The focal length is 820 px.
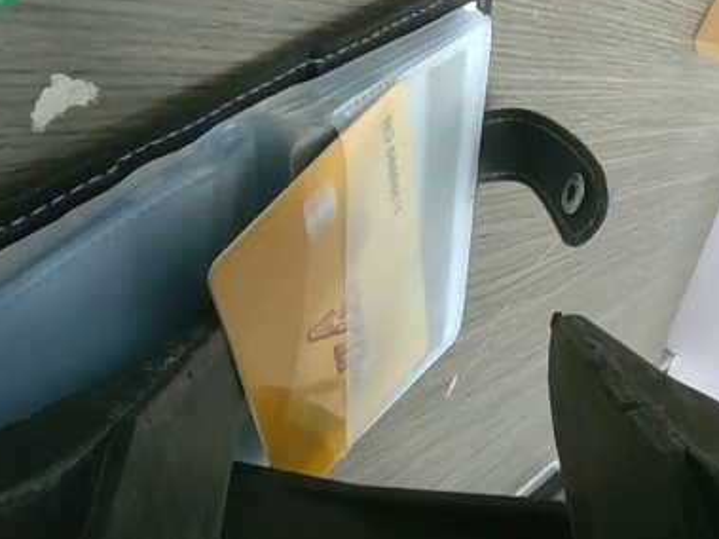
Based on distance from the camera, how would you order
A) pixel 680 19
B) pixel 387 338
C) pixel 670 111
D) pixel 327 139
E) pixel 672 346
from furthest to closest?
1. pixel 672 346
2. pixel 670 111
3. pixel 680 19
4. pixel 387 338
5. pixel 327 139

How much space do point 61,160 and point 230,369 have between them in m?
0.042

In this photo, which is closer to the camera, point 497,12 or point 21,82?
point 21,82

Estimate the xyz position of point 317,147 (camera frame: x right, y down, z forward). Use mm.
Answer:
(-7, -21, 139)

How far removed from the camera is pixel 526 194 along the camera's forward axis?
257 millimetres

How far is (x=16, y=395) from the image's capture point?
0.114m

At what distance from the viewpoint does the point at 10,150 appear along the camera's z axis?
0.357 ft

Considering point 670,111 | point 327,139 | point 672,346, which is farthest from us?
point 672,346

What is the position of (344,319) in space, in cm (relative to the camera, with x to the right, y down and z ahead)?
(-0.3, 1.0, 16.5)

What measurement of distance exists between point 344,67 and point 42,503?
0.099 m

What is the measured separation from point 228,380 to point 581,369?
0.055m

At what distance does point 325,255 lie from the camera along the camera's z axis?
0.150m

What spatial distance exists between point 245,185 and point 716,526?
9.0 centimetres

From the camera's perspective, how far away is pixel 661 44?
30.1 centimetres

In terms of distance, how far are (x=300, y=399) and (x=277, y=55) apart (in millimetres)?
66

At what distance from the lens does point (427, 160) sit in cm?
16.8

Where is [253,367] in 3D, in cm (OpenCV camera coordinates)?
(-1.8, 1.7, 14.5)

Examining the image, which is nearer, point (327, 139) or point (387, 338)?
point (327, 139)

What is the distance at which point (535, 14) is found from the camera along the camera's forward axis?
210mm

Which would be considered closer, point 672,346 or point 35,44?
point 35,44

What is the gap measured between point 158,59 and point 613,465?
85 millimetres

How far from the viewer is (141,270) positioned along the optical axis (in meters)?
0.124

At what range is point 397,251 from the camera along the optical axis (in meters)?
0.172
